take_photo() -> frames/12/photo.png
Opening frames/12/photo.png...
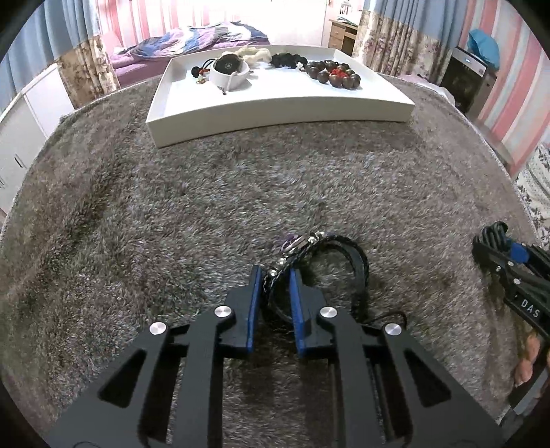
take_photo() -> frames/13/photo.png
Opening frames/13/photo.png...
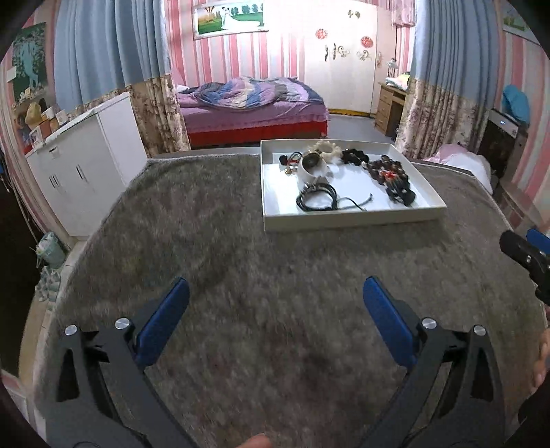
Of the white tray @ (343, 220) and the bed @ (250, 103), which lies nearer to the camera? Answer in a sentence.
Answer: Of the white tray @ (343, 220) and the bed @ (250, 103), the shallower in depth is the white tray.
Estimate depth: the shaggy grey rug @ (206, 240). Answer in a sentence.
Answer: In camera coordinates, the shaggy grey rug @ (206, 240) has a depth of 29.2 cm.
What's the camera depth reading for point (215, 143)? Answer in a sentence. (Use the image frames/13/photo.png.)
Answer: The z-distance from the camera to point (215, 143) is 219.8 cm.
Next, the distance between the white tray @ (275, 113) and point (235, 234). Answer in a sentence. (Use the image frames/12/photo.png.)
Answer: distance from the white tray @ (275, 113) to point (235, 234) is roughly 12.9 cm
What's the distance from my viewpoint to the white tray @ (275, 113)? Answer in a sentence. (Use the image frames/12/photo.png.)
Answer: The white tray @ (275, 113) lies at roughly 19.3 cm from the camera.
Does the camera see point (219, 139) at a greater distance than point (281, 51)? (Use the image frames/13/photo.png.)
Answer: No.
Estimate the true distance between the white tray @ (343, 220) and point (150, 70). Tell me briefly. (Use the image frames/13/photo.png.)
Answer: Straight-line distance, the white tray @ (343, 220) to point (150, 70): 153.4 cm.
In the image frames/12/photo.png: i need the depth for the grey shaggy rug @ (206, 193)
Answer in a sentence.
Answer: The camera is separated from the grey shaggy rug @ (206, 193) by 15.7 cm.
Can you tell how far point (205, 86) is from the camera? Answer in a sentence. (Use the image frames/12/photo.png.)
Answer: The scene depth at point (205, 86) is 25.4 cm.
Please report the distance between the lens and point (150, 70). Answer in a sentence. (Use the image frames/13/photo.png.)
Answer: From the lens, point (150, 70) is about 98.5 cm away.
